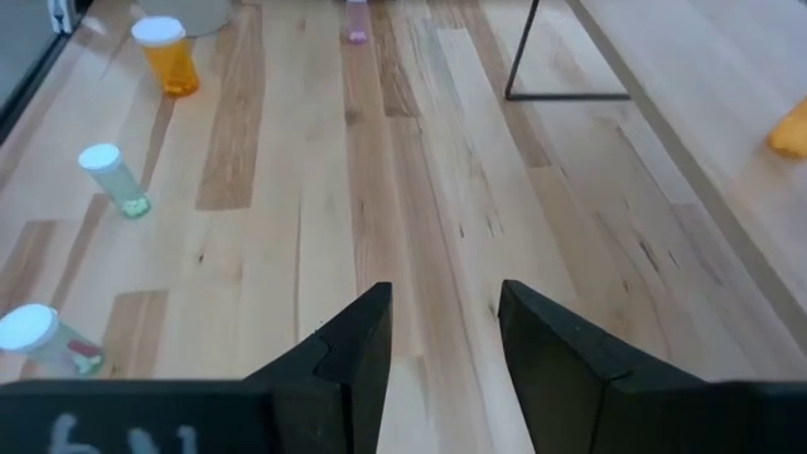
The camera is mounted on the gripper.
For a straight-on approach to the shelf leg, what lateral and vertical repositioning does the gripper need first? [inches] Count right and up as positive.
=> (6.4, 1.3)
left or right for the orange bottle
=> left
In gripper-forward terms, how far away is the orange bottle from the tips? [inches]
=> 13.3
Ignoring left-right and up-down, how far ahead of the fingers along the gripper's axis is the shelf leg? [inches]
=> 16.3
